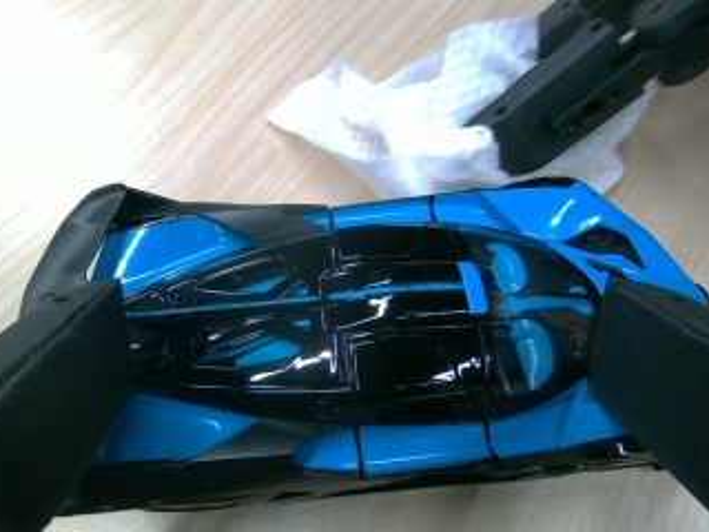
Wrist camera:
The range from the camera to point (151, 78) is 174 millimetres.
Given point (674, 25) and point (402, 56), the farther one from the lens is point (402, 56).
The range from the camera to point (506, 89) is 129 millimetres.
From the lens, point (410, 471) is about 83 millimetres away.
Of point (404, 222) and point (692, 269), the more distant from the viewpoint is point (692, 269).
